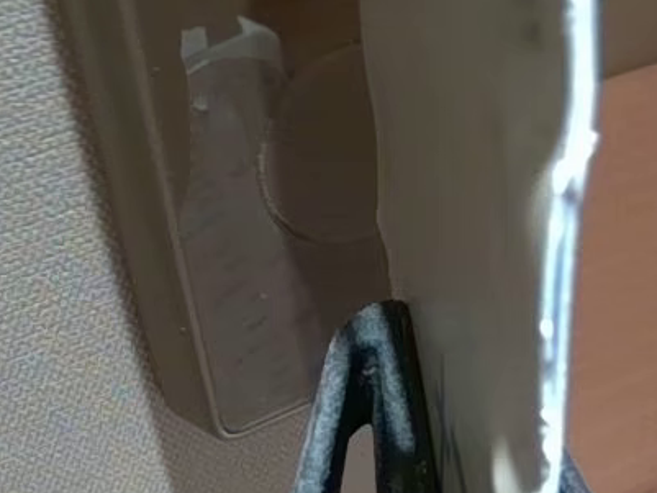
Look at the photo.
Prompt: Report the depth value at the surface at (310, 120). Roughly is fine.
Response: Approximately 18 centimeters

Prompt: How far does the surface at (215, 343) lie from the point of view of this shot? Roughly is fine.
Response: Approximately 19 centimeters

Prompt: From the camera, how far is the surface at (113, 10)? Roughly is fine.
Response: Approximately 16 centimeters

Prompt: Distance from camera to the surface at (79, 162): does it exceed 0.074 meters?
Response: Yes

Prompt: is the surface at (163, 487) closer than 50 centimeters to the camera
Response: Yes

